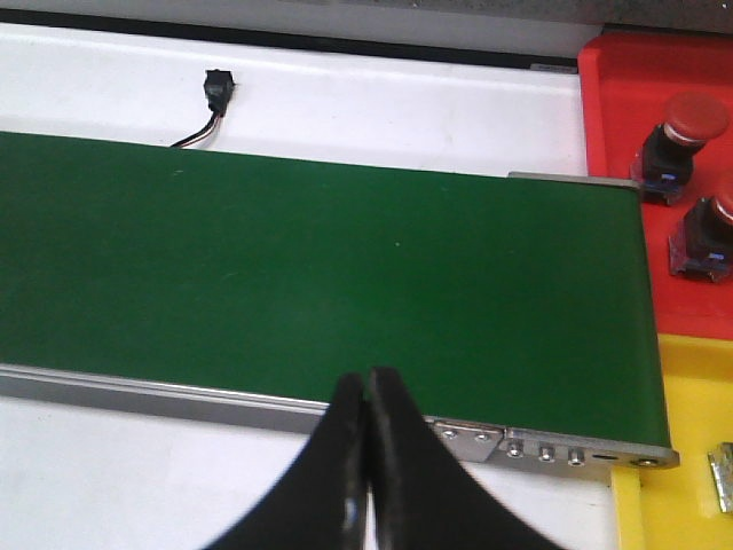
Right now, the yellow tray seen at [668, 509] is 27 cm from the gripper tips.
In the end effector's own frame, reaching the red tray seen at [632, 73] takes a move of 21 cm right, 5 cm up and 37 cm forward.
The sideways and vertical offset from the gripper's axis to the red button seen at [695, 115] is 20 cm right and 3 cm up.
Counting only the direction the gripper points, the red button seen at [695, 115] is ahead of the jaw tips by 25 cm.
